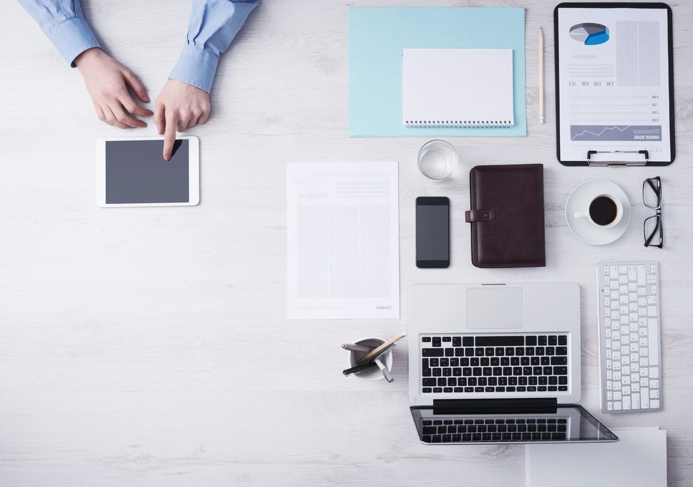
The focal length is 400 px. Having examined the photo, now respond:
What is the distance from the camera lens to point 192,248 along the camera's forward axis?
36.9 inches

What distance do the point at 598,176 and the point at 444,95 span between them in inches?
15.9

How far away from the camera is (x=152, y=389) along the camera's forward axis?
3.05 ft

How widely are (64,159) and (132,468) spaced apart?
2.42 ft

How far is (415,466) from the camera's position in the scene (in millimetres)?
925

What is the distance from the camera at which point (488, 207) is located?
89cm

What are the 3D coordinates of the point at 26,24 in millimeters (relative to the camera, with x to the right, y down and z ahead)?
(-750, -515, 944)

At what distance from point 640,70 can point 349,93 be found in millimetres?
679

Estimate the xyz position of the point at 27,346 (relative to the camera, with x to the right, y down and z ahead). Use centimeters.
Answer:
(-74, 24, 94)

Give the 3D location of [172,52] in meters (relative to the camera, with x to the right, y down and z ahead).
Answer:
(-0.41, -0.45, 0.94)

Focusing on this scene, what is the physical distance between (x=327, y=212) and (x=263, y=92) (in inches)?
12.6

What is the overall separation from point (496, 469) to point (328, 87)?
961 mm

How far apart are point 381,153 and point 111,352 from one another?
0.78 meters

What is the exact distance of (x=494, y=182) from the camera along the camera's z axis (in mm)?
895

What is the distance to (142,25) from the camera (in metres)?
0.94

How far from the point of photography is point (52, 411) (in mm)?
932

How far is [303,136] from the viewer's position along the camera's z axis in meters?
0.94

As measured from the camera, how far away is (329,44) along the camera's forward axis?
36.9 inches
